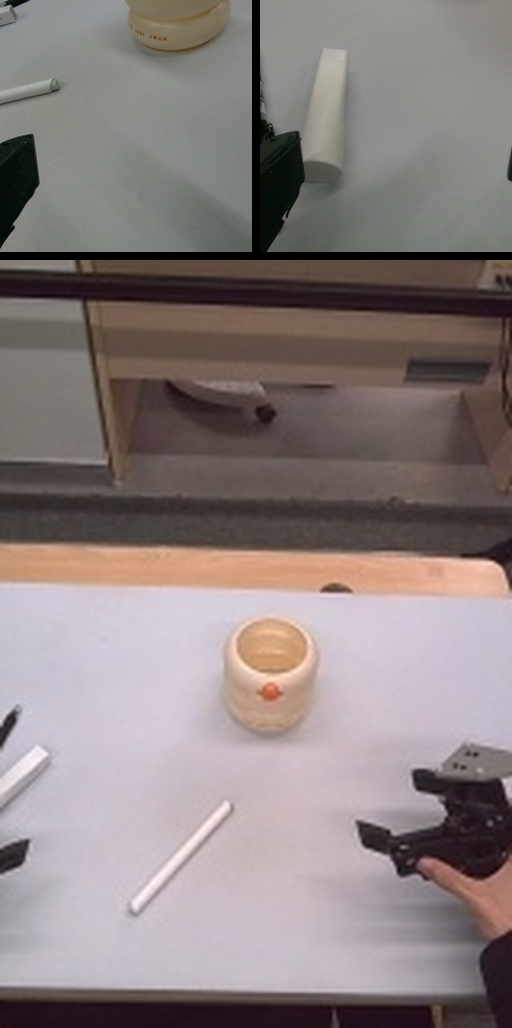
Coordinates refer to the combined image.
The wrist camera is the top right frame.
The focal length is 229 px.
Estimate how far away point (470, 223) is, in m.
0.12
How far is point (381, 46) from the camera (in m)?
0.20
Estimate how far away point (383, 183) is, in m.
0.13
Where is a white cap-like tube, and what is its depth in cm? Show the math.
Location: (326, 114)
Edge pixels: (307, 114), (344, 116)
Size in pixels = sqrt((344 - 307)^2 + (116 - 114)^2) = 37 px
Real size ≈ 2.0 cm
Depth = focal length * real size / size in pixels = 229 * 2.0 / 37 = 12.4 cm
